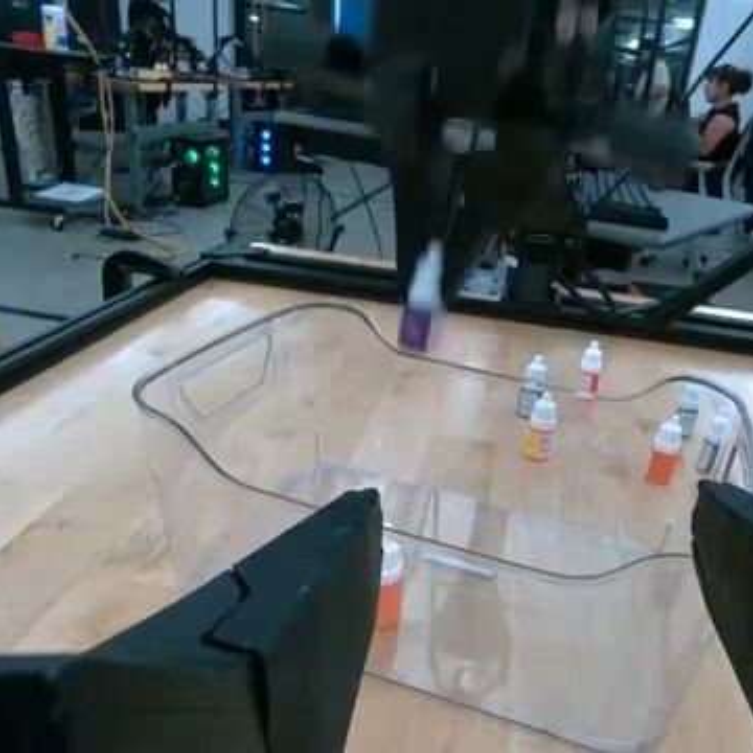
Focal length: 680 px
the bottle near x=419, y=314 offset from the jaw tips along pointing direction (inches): 8
